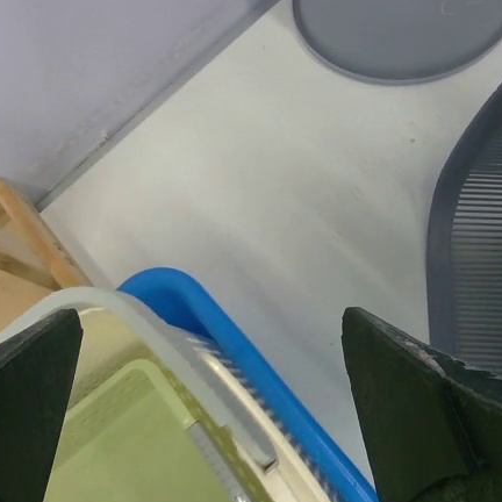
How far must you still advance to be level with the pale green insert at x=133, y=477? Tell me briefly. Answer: I'd say 0.034 metres.
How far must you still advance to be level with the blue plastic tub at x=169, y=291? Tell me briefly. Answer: I'd say 0.129 metres.
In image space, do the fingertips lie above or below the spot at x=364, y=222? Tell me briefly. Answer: In the frame, the fingertips are below the spot at x=364, y=222.
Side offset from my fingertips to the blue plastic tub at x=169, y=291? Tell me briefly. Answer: 0.034 metres left, more or less.
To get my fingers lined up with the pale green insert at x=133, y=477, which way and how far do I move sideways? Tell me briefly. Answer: 0.077 metres left, more or less.
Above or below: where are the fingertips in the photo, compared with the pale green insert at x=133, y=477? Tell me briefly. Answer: In the photo, the fingertips are above the pale green insert at x=133, y=477.
